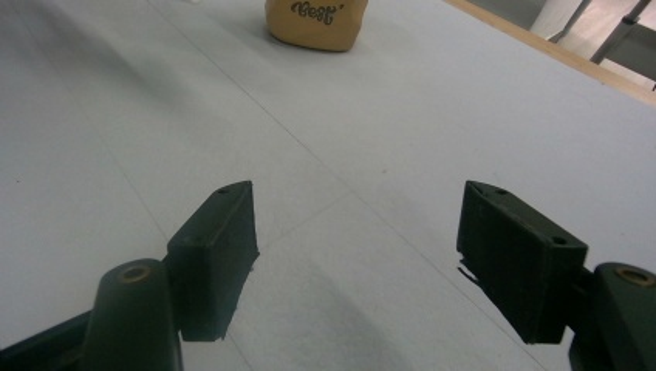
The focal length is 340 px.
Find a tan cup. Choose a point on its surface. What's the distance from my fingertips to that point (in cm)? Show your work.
Where the fingertips would meet: pixel (354, 204), depth: about 11.2 cm
Tan cup: pixel (317, 22), depth: about 25.8 cm
Forward = object depth - fingertip depth = 25.8 - 11.2 = 14.6 cm
Right of the fingertips: about -1.6 cm
Down from the fingertips: about -13.2 cm
Total distance = sqrt(forward^2 + right^2 + down^2) = sqrt(14.6^2 + (-1.6)^2 + (-13.2)^2) = 19.7 cm
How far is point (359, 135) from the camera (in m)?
0.220
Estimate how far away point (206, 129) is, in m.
0.203
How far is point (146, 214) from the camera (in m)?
0.160
